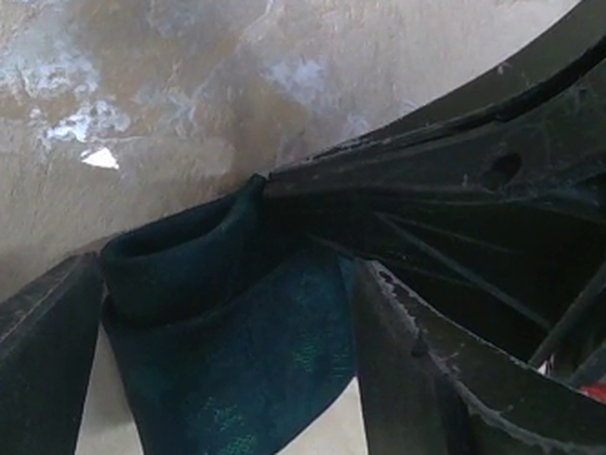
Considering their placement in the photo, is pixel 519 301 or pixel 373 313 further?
pixel 519 301

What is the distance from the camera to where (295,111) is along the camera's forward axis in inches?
8.16

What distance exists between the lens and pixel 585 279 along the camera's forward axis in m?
0.143

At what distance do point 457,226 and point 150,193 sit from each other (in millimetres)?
77

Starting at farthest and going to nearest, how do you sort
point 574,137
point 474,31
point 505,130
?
point 474,31
point 505,130
point 574,137

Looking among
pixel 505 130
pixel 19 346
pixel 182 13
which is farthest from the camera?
pixel 182 13

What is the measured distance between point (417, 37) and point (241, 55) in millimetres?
72

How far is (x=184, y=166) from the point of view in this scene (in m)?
0.187

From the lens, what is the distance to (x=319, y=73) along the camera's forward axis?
0.210 meters

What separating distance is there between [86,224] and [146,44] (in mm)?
47

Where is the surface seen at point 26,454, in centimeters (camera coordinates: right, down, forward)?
(-3.9, 3.2, 10.1)

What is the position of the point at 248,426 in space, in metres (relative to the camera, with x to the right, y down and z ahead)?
(-0.013, 0.047, 0.174)

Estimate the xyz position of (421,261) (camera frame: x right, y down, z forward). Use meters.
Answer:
(0.029, 0.008, 0.181)

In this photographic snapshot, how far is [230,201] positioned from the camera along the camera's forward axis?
0.614 feet

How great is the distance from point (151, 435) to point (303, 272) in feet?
0.182

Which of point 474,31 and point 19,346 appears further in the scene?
point 474,31

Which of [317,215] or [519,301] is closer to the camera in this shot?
[519,301]

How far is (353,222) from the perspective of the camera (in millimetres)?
180

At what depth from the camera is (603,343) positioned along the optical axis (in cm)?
13.8

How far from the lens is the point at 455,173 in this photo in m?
0.146

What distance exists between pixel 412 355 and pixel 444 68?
169 mm

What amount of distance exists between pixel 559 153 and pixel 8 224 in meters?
0.118

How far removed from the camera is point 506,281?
16.0cm
